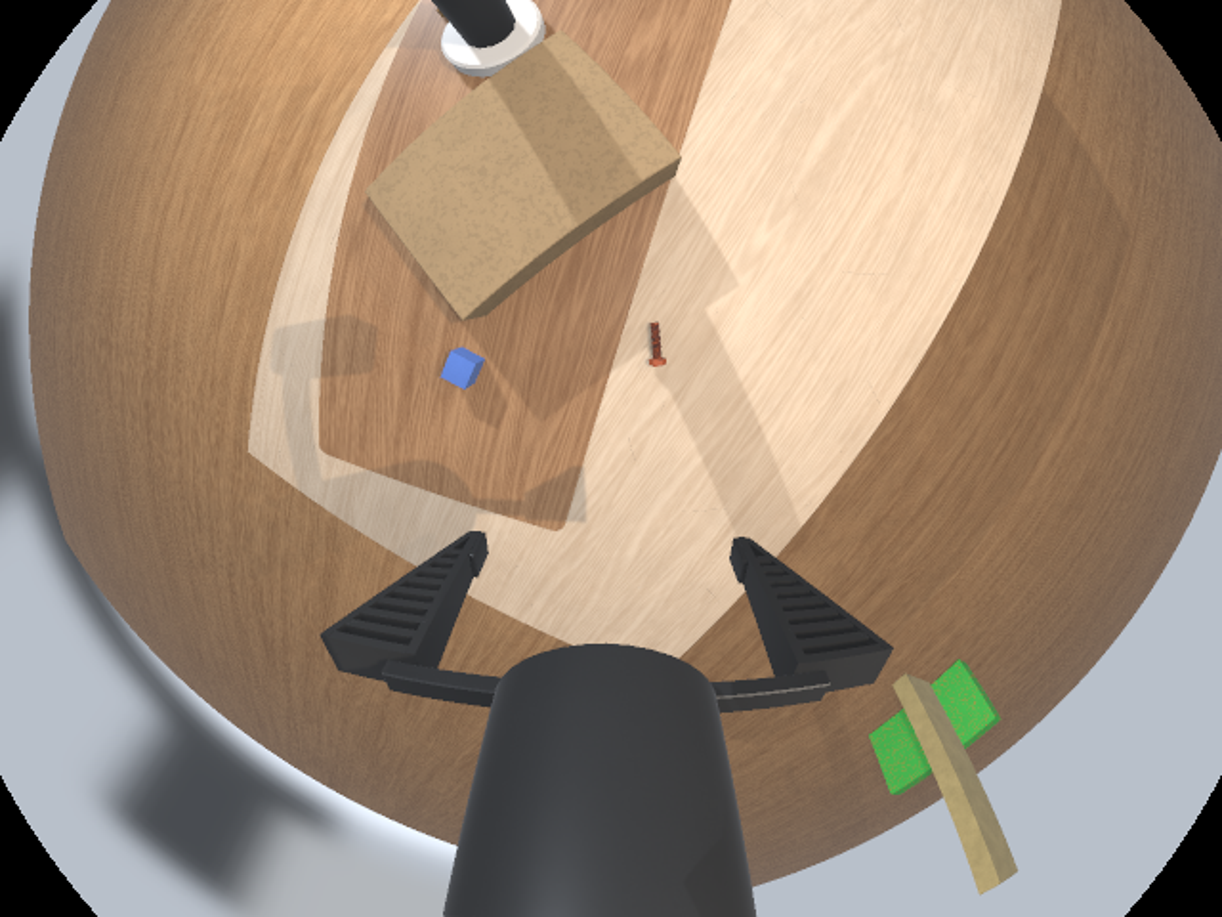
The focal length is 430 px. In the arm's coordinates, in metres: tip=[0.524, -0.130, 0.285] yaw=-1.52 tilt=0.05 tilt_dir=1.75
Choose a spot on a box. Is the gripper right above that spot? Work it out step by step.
Box: at (520, 174)
Where the gripper would land: (623, 408)
Error right in the image ~ -0.074 m
Error up in the image ~ 0.185 m
Image right, in the arm's axes = (cos(yaw), sin(yaw)) = (cos(-1.52), sin(-1.52)) = (0.051, -0.999)
Image up, in the arm's axes = (-sin(yaw), cos(yaw)) = (0.999, 0.051)
Move = error right * image right + error up * image up = -0.074 * (0.051, -0.999) + 0.185 * (0.999, 0.051) = (0.181, 0.083) m
Goal = tip + move = (0.524, -0.130) + (0.181, 0.083) = (0.705, -0.047) m
Distance to move = sqrt(0.181**2 + 0.083**2) = 0.199 m
Lined up (within 0.02 m)? 0.199 >= 0.02, so no
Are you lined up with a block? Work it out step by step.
Block: at (463, 367)
Where the gripper would land: (623, 408)
Error right in the image ~ -0.132 m
Error up in the image ~ 0.039 m
Image right, in the arm's axes = (cos(yaw), sin(yaw)) = (cos(-1.52), sin(-1.52)) = (0.051, -0.999)
Image up, in the arm's axes = (-sin(yaw), cos(yaw)) = (0.999, 0.051)
Move = error right * image right + error up * image up = -0.132 * (0.051, -0.999) + 0.039 * (0.999, 0.051) = (0.032, 0.134) m
Goal = tip + move = (0.524, -0.130) + (0.032, 0.134) = (0.556, 0.004) m
Distance to move = sqrt(0.032**2 + 0.134**2) = 0.138 m
Lined up (within 0.02 m)? 0.138 >= 0.02, so no
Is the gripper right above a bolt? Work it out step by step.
Bolt: at (655, 348)
Where the gripper would land: (623, 408)
Error right in the image ~ 0.025 m
Error up in the image ~ 0.054 m
Image right, in the arm's axes = (cos(yaw), sin(yaw)) = (cos(-1.52), sin(-1.52)) = (0.051, -0.999)
Image up, in the arm's axes = (-sin(yaw), cos(yaw)) = (0.999, 0.051)
Move = error right * image right + error up * image up = 0.025 * (0.051, -0.999) + 0.054 * (0.999, 0.051) = (0.055, -0.022) m
Goal = tip + move = (0.524, -0.130) + (0.055, -0.022) = (0.579, -0.152) m
Distance to move = sqrt(0.055**2 + (-0.022)**2) = 0.059 m
Lined up (within 0.02 m)? 0.059 >= 0.02, so no
